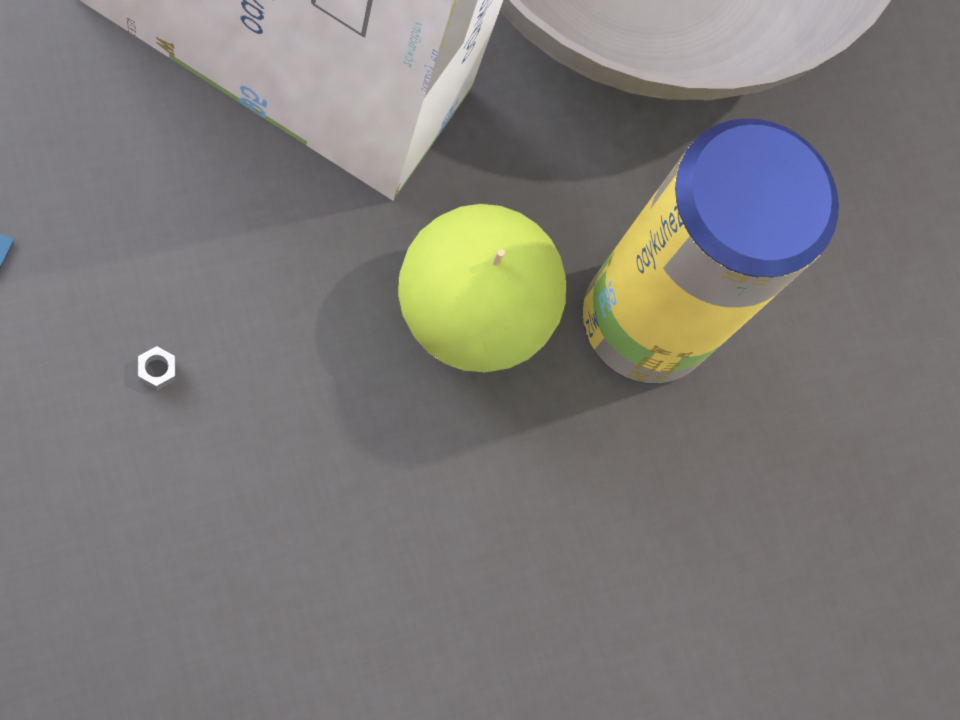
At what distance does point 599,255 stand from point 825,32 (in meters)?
0.126

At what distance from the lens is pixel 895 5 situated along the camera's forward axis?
66.2cm

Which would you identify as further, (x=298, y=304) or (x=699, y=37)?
(x=699, y=37)

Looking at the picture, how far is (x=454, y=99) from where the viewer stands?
58.7cm

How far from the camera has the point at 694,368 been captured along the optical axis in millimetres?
588

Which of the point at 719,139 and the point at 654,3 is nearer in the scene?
the point at 719,139

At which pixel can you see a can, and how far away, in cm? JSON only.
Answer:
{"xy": [710, 249], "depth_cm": 47.0}

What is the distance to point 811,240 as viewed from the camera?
47.3 cm

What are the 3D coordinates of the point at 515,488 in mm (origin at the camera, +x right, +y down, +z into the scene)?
(13, 48, 575)

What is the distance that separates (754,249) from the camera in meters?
0.469

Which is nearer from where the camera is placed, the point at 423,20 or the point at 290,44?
the point at 423,20

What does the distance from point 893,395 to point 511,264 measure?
0.578 ft

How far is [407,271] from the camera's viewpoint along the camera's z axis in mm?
551

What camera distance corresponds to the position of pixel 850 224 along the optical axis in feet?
2.064

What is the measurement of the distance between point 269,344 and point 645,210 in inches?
6.02

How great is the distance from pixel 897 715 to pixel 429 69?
0.296 m

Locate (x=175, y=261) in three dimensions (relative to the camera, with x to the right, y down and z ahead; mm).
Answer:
(-114, -37, 577)

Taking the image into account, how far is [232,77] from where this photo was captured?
1.908ft
